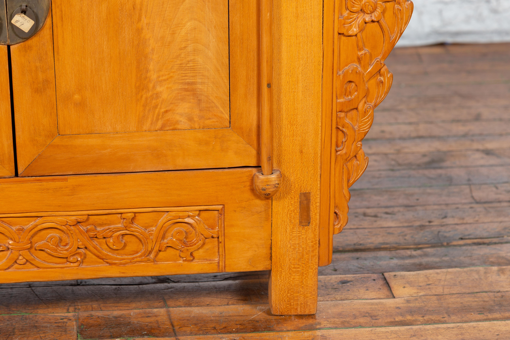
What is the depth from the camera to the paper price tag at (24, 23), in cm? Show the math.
Edge pixels: (14, 16), (31, 27)
Real size across the view ≈ 2.3 cm
Size in the image = sqrt((31 - 14)^2 + (27 - 16)^2) = 20 px
Focal length ≈ 1740 px
Depth = focal length * real size / size in the image = 1740 * 2.3 / 20 = 200.1 cm
